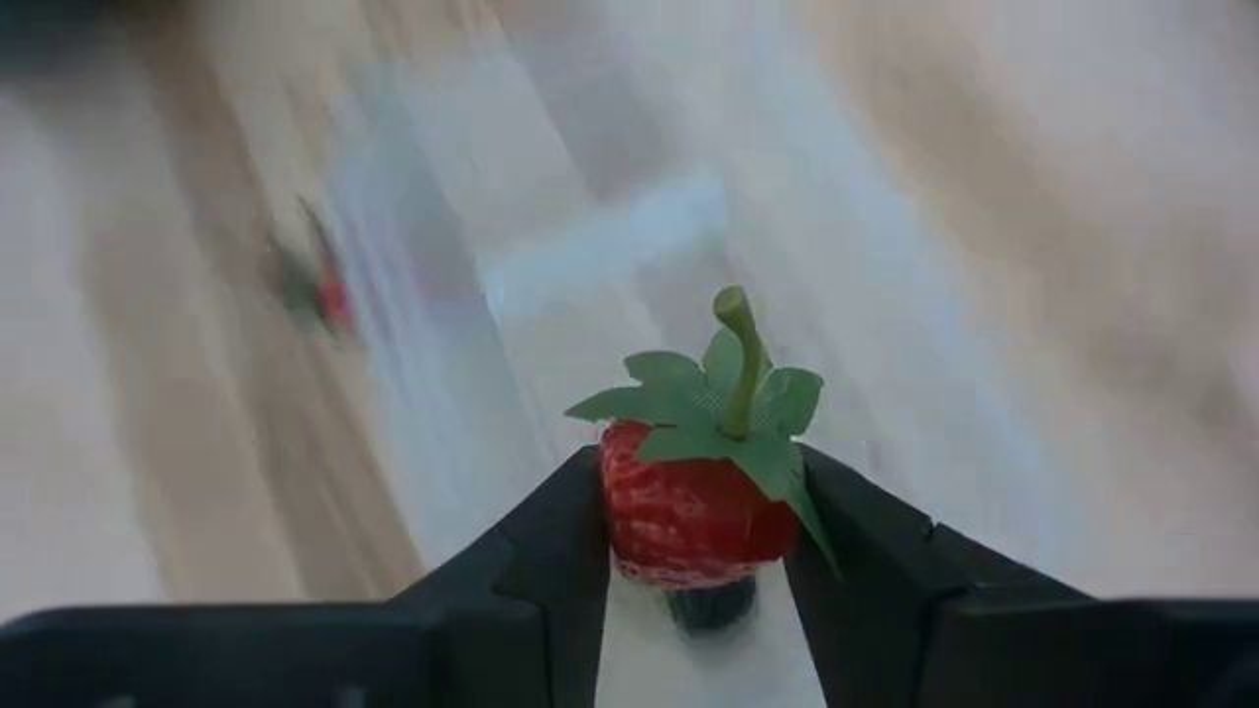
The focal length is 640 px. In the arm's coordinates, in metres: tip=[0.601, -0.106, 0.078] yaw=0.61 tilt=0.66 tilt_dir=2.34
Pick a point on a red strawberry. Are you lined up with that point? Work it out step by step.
Red strawberry: pixel (689, 516)
Where the gripper would land if it went straight down: (692, 466)
Gap right in the image ≈ 0.000 m
Gap up in the image ≈ -0.009 m
Image right, in the arm's axes = (cos(yaw), sin(yaw)) = (cos(0.61), sin(0.61)) = (0.820, 0.573)
Image up, in the arm's axes = (-sin(yaw), cos(yaw)) = (-0.573, 0.820)
Move = gap right × image right + gap up × image up = 0.000 × (0.820, 0.573) + (-0.009) × (-0.573, 0.820) = (0.005, -0.007) m
Target = tip + move = (0.601, -0.106) + (0.005, -0.007) = (0.606, -0.113) m
Distance to move = √(0.005² + (-0.007)²) = 0.009 m
Lined up (within 0.02 m)? 0.009 < 0.02, so yes
